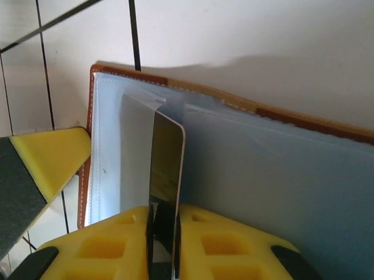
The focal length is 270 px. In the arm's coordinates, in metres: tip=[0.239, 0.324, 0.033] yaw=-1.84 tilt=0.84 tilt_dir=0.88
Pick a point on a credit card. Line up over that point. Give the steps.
Credit card: pixel (168, 172)
Spot straight below the gripper: (163, 219)
Offset right in the picture ≈ 0.002 m
Offset up in the picture ≈ 0.017 m
Picture right, in the arm's axes = (cos(yaw), sin(yaw)) = (cos(-1.84), sin(-1.84)) = (-0.266, -0.964)
Picture up, in the arm's axes = (-sin(yaw), cos(yaw)) = (0.964, -0.266)
Move = offset right · picture right + offset up · picture up = 0.002 · (-0.266, -0.964) + 0.017 · (0.964, -0.266) = (0.016, -0.006) m
Target = tip + move = (0.239, 0.324) + (0.016, -0.006) = (0.255, 0.318) m
Distance to move = √(0.016² + (-0.006)²) = 0.017 m
Lined up before the move (within 0.02 m)? 0.017 < 0.02, so yes
